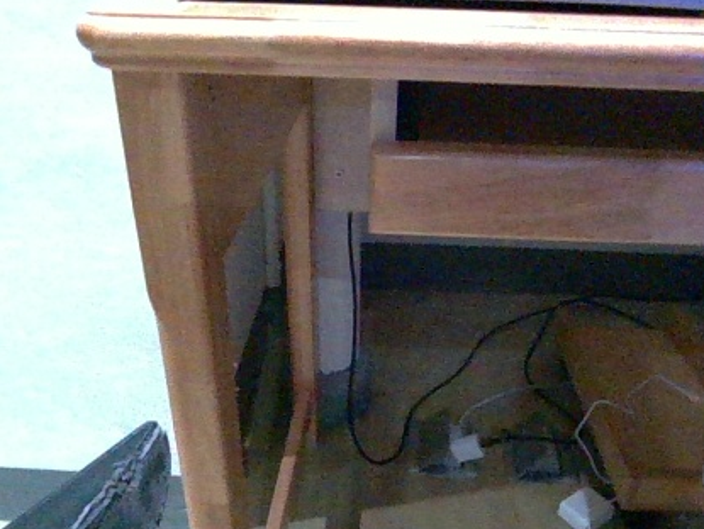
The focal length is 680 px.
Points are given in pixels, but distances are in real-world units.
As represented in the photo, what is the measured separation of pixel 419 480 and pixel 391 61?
3.018 feet

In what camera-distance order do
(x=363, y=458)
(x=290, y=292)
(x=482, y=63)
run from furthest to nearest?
(x=363, y=458) → (x=290, y=292) → (x=482, y=63)

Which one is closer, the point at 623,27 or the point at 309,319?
the point at 623,27

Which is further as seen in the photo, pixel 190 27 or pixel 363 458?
pixel 363 458

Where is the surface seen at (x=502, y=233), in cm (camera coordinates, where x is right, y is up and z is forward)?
(8.1, 1.7, 36.4)

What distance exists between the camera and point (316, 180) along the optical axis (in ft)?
3.039

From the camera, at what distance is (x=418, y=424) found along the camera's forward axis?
122.5 cm

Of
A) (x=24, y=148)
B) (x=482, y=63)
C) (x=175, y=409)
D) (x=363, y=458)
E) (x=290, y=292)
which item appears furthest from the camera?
(x=363, y=458)

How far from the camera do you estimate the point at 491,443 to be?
118.5cm

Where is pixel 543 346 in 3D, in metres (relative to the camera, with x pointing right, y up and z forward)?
(0.416, -0.179, 1.446)

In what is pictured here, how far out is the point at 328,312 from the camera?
103.8cm

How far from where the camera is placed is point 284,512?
946 millimetres

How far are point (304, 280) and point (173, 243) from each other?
546 mm

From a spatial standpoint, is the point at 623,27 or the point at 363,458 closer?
the point at 623,27

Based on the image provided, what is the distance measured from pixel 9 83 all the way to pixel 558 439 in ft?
3.266

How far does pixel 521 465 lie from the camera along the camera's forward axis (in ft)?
3.714

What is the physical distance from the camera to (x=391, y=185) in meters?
0.355

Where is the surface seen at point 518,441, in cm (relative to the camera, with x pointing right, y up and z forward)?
(29.7, -31.7, 118.2)

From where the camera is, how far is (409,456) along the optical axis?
1.152 metres

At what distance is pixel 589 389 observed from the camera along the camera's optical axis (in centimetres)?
119.6

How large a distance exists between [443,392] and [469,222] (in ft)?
3.252

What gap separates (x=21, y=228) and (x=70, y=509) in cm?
73.3

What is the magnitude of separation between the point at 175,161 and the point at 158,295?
9.2 cm
